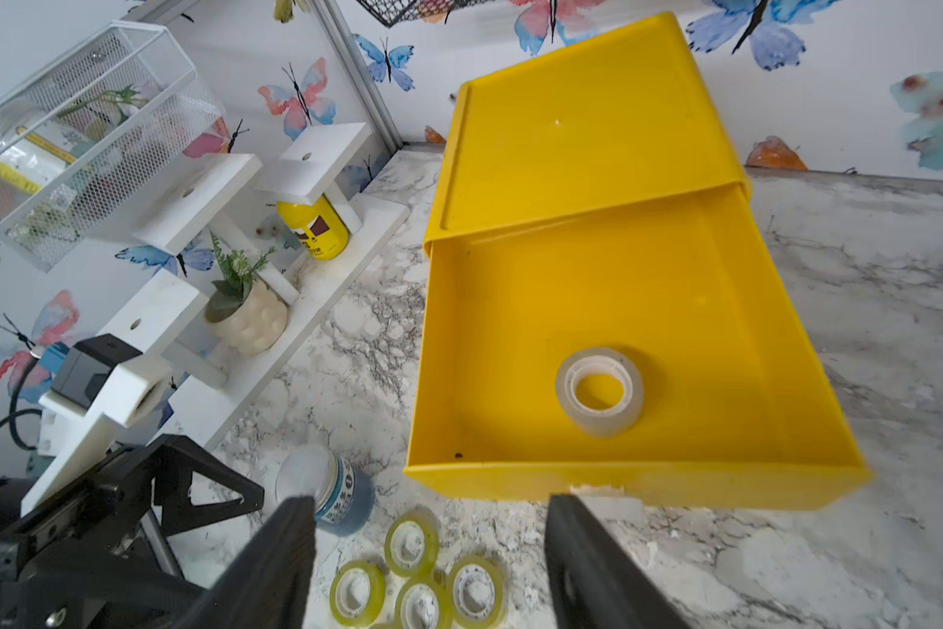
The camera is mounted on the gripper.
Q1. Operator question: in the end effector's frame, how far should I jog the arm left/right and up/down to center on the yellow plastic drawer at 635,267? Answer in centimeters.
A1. Right: 14.5 centimeters, down: 2.2 centimeters

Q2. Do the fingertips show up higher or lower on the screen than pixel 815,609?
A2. Higher

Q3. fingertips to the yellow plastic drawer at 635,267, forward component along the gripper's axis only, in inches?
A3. 7.6 inches

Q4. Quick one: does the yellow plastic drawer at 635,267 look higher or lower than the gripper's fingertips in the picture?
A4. Higher

